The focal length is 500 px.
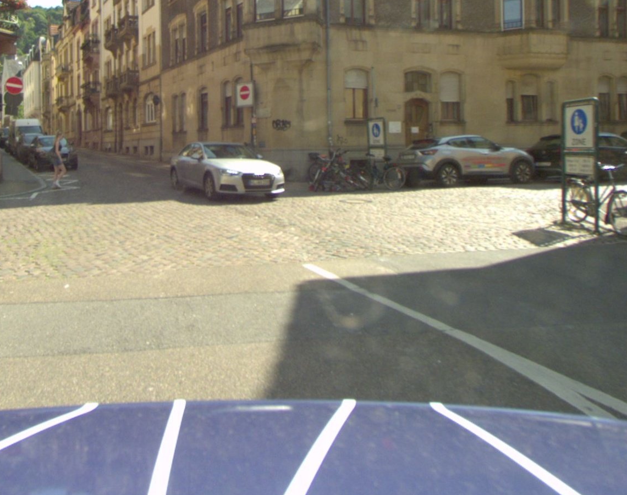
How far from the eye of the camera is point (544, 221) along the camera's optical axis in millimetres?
11378

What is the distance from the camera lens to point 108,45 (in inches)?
1238

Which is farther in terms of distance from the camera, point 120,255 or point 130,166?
point 130,166

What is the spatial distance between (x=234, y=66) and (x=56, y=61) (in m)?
46.9

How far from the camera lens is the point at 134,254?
6923 mm

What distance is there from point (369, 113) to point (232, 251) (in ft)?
41.2

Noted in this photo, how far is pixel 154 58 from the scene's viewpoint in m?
26.3

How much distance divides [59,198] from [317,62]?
9845mm

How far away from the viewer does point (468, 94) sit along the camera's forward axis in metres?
20.3

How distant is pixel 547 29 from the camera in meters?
20.6

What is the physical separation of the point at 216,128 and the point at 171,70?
20.0 ft

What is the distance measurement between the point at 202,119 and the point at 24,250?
1639cm

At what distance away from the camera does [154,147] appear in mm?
27378

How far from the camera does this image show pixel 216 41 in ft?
65.5

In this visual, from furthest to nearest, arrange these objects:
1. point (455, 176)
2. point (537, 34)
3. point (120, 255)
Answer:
point (537, 34), point (455, 176), point (120, 255)

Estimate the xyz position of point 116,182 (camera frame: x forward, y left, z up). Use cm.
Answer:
(1658, 691, 214)

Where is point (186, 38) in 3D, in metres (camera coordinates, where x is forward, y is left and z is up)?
(22.34, 6.00, 9.96)

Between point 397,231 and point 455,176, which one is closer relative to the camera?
point 397,231

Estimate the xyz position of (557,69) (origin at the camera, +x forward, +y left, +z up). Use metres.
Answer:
(21.37, -8.99, 6.96)

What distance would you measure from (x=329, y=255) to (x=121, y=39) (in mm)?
28055

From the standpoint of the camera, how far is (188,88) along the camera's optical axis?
892 inches

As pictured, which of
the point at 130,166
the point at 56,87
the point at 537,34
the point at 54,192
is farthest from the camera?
the point at 56,87

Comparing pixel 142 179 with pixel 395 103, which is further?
pixel 395 103
